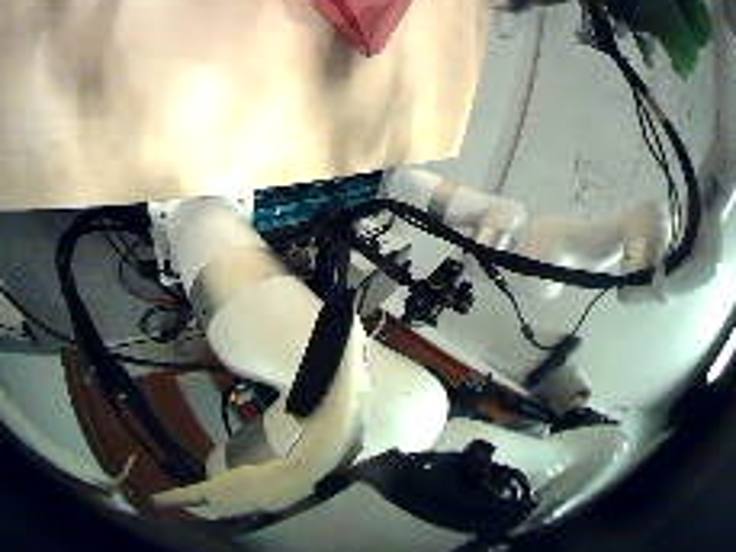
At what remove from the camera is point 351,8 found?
0.386 ft

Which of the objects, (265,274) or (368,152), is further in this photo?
(368,152)

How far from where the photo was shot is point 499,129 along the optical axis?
988 mm

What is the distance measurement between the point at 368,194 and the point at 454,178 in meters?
0.919

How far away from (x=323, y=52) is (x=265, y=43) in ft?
0.255

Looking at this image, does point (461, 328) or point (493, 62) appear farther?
point (461, 328)

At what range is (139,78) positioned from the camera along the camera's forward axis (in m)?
0.091

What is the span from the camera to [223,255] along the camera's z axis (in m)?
0.186

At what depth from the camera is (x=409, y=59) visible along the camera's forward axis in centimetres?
29.5

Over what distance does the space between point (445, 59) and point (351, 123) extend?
32.6 centimetres

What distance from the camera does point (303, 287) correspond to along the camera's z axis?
20.4cm

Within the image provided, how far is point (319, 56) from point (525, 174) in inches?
47.85

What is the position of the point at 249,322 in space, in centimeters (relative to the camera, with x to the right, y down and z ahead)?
(-7.6, 3.7, 16.5)

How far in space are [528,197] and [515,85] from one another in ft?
1.840

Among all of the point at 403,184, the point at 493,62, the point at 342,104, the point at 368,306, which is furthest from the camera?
the point at 368,306

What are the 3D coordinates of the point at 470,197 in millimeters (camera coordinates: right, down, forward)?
(216, -144, 481)

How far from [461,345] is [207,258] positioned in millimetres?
1770

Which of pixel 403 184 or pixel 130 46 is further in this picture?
pixel 403 184

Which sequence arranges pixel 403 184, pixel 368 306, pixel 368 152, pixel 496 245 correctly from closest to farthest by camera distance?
1. pixel 368 152
2. pixel 496 245
3. pixel 403 184
4. pixel 368 306

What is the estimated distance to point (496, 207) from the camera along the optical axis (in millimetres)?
455

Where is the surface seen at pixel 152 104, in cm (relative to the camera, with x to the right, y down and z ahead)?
(-17.5, -11.1, 11.4)

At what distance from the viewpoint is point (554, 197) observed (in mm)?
1023

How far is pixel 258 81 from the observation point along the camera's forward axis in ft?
0.535
